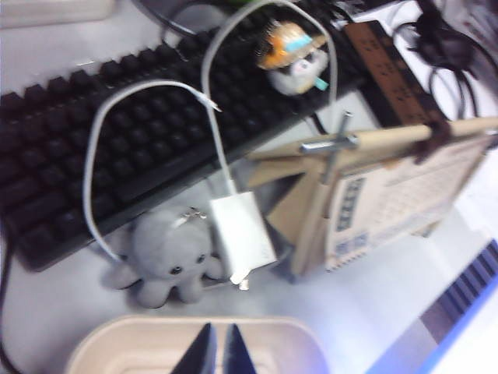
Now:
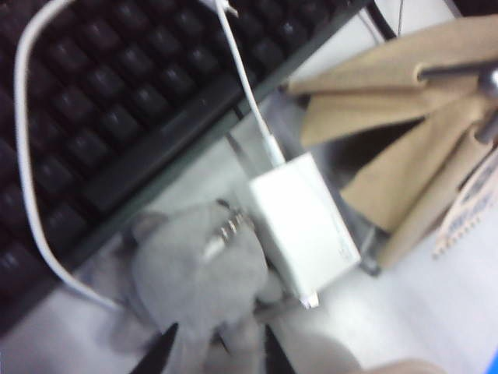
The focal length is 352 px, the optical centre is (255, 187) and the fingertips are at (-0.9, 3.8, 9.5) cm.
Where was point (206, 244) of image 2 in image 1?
[175, 219]
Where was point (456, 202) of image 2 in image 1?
[330, 228]
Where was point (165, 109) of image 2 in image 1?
[169, 154]
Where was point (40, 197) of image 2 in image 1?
[92, 187]
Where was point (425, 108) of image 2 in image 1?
[304, 167]
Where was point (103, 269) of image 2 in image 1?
[116, 235]
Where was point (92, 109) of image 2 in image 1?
[129, 148]
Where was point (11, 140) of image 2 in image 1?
[82, 156]
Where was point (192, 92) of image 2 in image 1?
[187, 148]
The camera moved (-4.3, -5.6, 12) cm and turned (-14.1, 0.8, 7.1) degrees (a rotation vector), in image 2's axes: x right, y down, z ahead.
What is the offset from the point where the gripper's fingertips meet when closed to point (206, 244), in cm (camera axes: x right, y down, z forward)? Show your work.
Same point in image 1: (175, 219)
Lens distortion: small
Without the rotation = (175, 219) rotated by (14.1, -0.8, -7.1) degrees = (169, 142)
Parallax in y = 142 - 244 = -102 px
Pixels from centre = 142 - 187 = -45 px
Depth = (focal length * move down - pixels from centre * move ahead) / parallax = (352 * (-5.6) - (-45) * 12) / (-102) = (-1971.2 - (-540)) / (-102) = -1431.2 / (-102) = 14.0 cm
Right of the camera = (x - centre x) * depth / focal length = (206 - 255) * 14.0 / 352 = -1.9 cm
Down from the camera = (y - centre y) * depth / focal length = (244 - 187) * 14.0 / 352 = 2.3 cm
Offset = (right, down, depth) - fingertips = (-1.9, 2.3, 14.0) - (-0.9, 3.8, 9.5) = (-1.0, -1.5, 4.5) cm
Between the fingers? no
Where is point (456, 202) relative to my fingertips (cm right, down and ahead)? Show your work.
Same point in image 1: (330, 228)
Lens distortion: small
Without the rotation = (330, 228) rotated by (14.1, -0.8, -7.1) degrees = (324, 132)
Parallax in x = 324 - 456 = -132 px
Pixels from centre = 324 - 255 = 69 px
Depth = (focal length * move right - pixels from centre * move ahead) / parallax = (352 * (-4.3) - 69 * 12) / (-132) = (-1513.6 - 828) / (-132) = -2341.6 / (-132) = 17.7 cm
Right of the camera = (x - centre x) * depth / focal length = (456 - 255) * 17.7 / 352 = 10.1 cm
Down from the camera = (y - centre y) * depth / focal length = (202 - 187) * 17.7 / 352 = 0.8 cm
Offset = (right, down, depth) - fingertips = (10.1, 0.8, 17.7) - (-0.9, 3.8, 9.5) = (11.0, -3.0, 8.2) cm
Between the fingers? no
